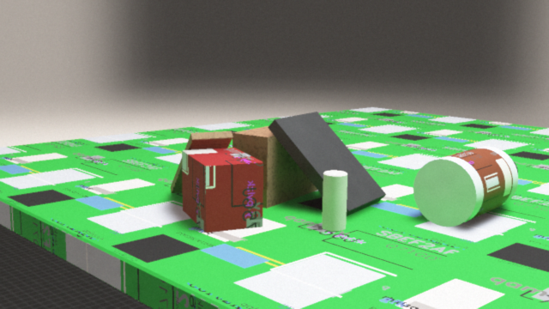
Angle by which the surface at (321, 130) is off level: 43 deg
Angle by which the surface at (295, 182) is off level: 90 deg
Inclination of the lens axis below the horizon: 11 deg
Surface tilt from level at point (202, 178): 90 deg
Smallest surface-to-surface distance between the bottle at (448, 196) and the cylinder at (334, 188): 2.9 inches
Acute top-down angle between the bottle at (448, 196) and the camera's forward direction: 41 deg
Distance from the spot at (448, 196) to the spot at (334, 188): 4.3 inches
